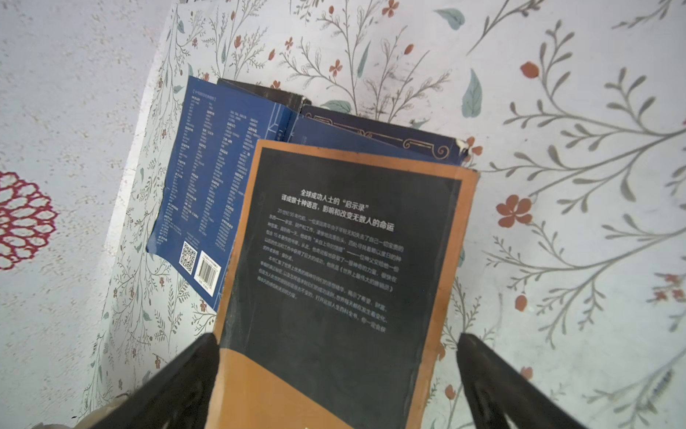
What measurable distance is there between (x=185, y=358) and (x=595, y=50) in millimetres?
239

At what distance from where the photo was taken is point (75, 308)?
0.493 metres

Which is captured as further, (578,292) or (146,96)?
(146,96)

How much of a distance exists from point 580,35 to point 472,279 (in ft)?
0.484

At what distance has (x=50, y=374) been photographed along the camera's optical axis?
0.498 m

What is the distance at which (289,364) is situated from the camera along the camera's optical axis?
0.530 feet

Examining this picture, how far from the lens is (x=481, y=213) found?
0.533ft

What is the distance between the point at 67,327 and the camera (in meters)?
0.494

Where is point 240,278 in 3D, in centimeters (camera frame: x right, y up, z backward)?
(-7.6, -4.4, -18.1)

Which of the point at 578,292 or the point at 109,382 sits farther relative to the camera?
the point at 109,382

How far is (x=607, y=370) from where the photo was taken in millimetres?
130

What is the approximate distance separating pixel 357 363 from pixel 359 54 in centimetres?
22.5

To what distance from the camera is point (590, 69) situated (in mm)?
139

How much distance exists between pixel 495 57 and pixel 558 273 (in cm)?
13.2

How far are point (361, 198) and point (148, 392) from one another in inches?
4.56

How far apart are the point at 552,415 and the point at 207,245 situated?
25.7 centimetres

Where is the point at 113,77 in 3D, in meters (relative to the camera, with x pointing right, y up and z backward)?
(-0.402, 0.224, -0.419)

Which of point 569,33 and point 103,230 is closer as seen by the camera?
point 569,33

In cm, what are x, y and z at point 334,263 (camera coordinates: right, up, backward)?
(-0.5, -2.8, -15.2)

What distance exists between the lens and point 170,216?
0.269 metres

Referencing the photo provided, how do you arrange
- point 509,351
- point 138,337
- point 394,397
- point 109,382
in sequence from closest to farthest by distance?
point 394,397
point 509,351
point 138,337
point 109,382

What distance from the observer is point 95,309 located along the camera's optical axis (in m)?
0.502

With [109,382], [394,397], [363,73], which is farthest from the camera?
[109,382]
